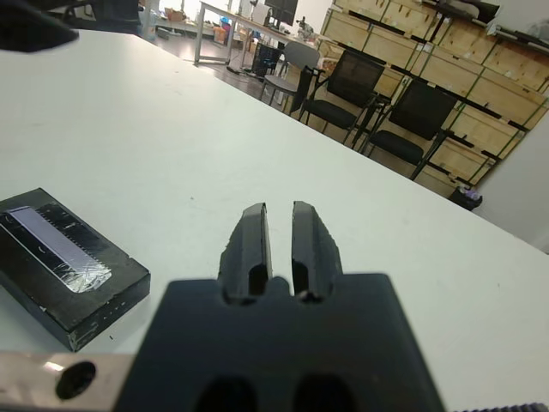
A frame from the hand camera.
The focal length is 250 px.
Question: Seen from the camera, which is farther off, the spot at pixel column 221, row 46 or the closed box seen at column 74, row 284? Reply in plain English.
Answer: The spot at pixel column 221, row 46 is further away.

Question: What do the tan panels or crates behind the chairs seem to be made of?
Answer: Wood

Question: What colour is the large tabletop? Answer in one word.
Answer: White

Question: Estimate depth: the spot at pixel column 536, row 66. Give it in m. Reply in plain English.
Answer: It's 1.89 meters away.

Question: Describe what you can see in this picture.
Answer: A dark two-fingered gripper points out over a wide white tabletop, with a flat black box-like object lying to the left. Beyond the table there are several chairs and a stack of light wooden crates or panels against the wall. Another desk with a monitor is visible further back.

